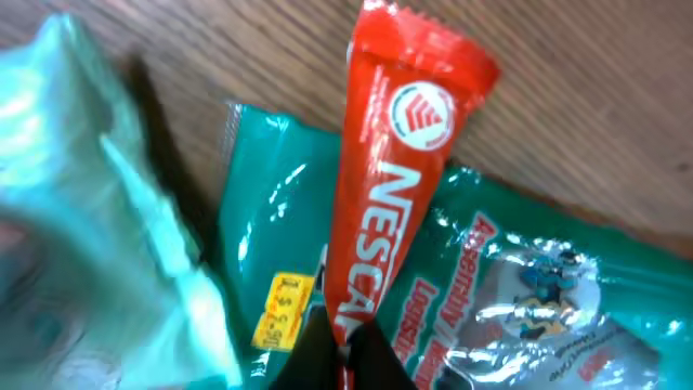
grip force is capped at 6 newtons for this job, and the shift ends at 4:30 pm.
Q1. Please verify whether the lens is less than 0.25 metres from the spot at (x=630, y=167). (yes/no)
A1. Yes

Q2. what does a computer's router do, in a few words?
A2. passes data between networks

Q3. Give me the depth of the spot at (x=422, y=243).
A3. 0.097 metres

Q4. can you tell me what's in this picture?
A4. a slim red nescafé stick sachet lies over a shiny green packet on a brown wood-look surface, with a blurry pale green packet on the left and a dark gripper tip at the bottom.

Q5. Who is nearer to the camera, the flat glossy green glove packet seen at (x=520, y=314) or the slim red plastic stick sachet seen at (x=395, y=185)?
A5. The slim red plastic stick sachet

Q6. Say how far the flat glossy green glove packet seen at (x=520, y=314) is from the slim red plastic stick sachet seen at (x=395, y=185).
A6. 0.061 metres

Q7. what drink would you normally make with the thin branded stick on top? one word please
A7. coffee

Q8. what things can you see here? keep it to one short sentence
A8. there's a red stick sachet, a glossy green packet, a pale green packet and dark gripper tips on a brown surface.

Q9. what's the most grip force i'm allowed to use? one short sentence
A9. the grip force is capped at 6 newtons.

